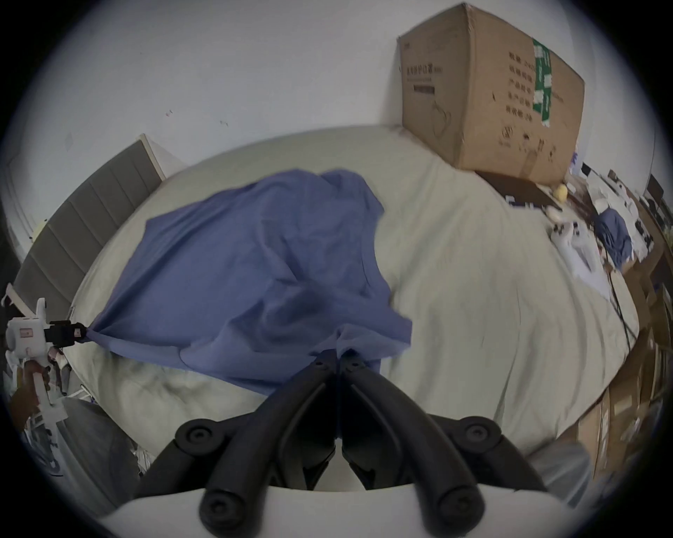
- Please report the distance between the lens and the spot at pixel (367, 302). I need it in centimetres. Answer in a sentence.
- The camera is separated from the spot at pixel (367, 302) by 20.7cm.
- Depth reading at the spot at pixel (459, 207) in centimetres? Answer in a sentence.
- Seen from the camera, the spot at pixel (459, 207) lies at a depth of 31.2cm.
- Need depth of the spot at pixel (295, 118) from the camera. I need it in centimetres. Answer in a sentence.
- The camera's distance to the spot at pixel (295, 118) comes out to 80.4cm.
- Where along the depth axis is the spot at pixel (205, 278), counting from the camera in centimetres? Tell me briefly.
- The depth of the spot at pixel (205, 278) is 26.3cm.
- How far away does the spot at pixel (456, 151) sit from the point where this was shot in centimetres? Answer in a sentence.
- In camera coordinates, the spot at pixel (456, 151) has a depth of 41.0cm.
